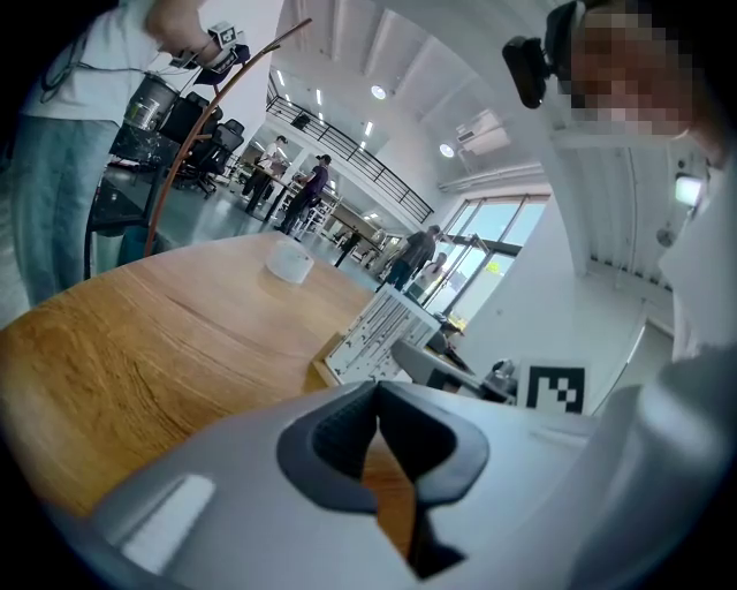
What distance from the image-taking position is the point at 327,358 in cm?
22.5

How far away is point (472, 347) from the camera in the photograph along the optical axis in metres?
2.63

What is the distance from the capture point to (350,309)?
0.51 metres

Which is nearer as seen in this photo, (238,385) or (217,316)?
(238,385)

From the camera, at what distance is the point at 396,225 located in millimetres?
5722

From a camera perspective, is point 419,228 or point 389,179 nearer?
point 389,179

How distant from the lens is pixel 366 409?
0.305 ft

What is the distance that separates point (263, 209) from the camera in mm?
3089

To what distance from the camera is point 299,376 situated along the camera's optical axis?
195mm

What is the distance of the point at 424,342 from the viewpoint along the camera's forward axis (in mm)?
192

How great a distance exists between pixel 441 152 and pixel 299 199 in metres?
4.76

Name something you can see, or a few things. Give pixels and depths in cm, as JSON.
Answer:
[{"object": "card", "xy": [374, 333], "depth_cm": 21.4}]

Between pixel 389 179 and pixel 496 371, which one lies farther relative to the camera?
pixel 389 179

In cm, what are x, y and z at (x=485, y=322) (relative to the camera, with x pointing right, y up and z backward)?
(194.6, -46.8, -266.8)

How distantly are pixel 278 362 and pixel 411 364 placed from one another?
6.18 inches

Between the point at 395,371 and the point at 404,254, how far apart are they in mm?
2549

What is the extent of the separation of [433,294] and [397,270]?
4.988 ft

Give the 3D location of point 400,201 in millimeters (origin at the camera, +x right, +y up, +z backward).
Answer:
(939, 3139, -5363)
